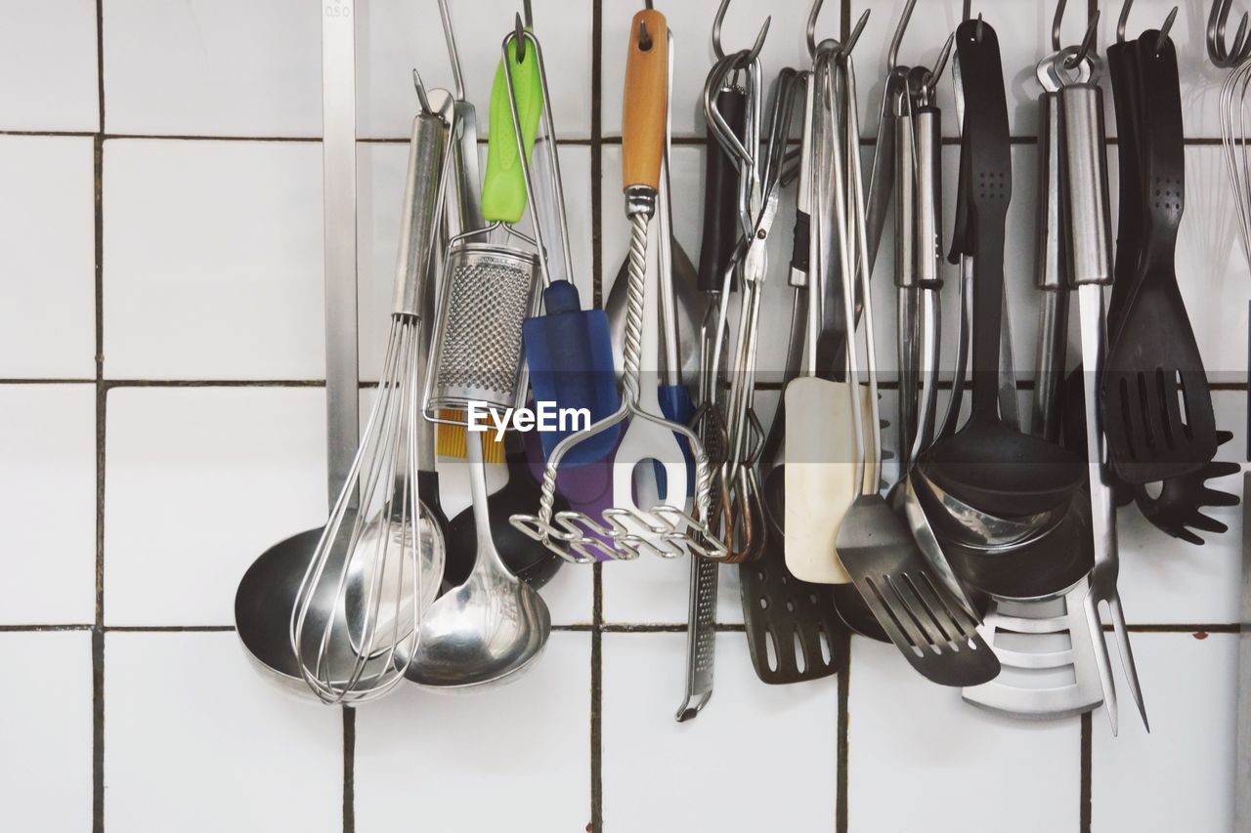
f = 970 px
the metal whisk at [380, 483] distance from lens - 22.3 inches
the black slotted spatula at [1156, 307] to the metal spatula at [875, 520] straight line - 7.7 inches
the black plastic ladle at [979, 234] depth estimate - 20.8 inches
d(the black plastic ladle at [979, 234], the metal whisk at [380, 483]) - 14.3 inches
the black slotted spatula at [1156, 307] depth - 21.2 inches
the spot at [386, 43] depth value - 22.0 inches
